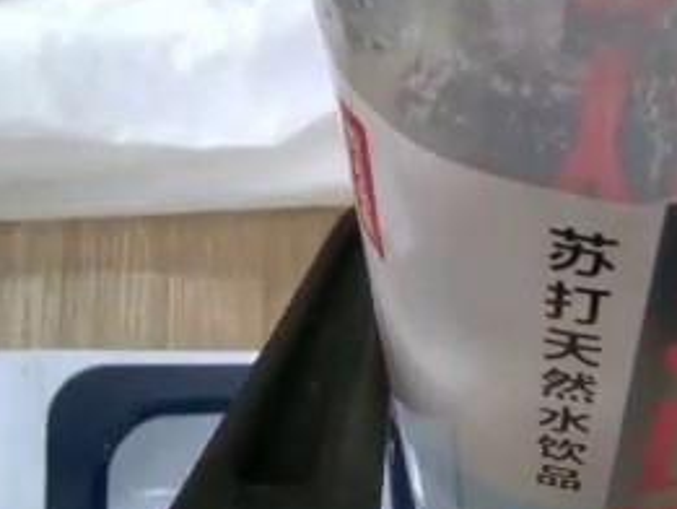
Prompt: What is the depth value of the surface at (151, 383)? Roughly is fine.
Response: 184 mm from the camera.

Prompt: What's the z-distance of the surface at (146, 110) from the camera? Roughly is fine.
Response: The surface at (146, 110) sits about 196 mm away.

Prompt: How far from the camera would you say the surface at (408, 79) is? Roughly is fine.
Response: Estimated at 66 mm.

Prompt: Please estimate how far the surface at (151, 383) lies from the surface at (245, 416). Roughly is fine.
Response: They're about 98 mm apart.

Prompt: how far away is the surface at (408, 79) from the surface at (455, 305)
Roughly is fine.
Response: Around 23 mm.

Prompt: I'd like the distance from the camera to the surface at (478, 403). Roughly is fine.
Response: Close to 87 mm.

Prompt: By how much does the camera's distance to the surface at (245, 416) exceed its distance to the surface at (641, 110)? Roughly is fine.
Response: The surface at (245, 416) is farther by 33 mm.

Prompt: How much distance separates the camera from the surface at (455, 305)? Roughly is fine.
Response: The surface at (455, 305) sits about 78 mm away.

